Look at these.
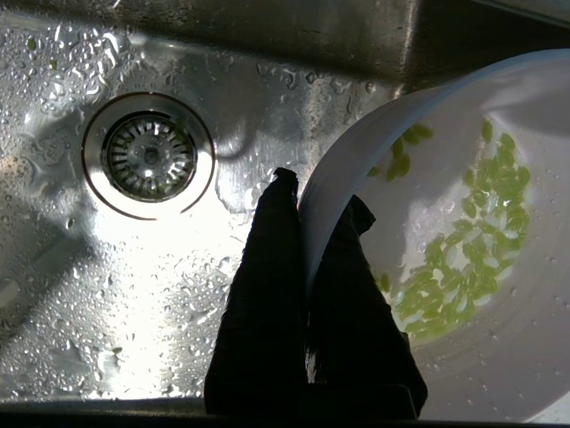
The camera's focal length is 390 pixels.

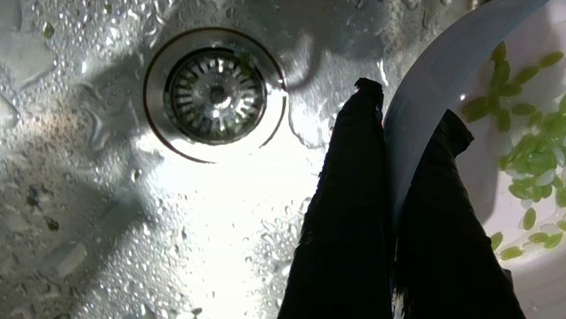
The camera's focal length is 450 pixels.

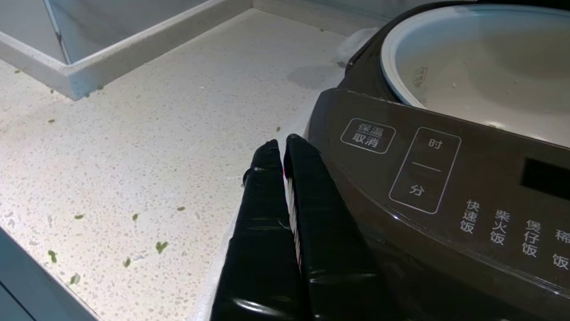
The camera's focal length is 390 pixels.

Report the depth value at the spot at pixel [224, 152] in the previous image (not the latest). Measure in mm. 406 mm
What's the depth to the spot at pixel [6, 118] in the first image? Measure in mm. 309 mm
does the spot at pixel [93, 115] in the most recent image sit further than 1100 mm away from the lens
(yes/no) no
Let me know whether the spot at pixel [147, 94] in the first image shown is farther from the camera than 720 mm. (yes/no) no
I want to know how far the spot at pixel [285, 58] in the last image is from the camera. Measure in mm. 642 mm
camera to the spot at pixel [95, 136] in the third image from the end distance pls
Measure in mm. 330 mm
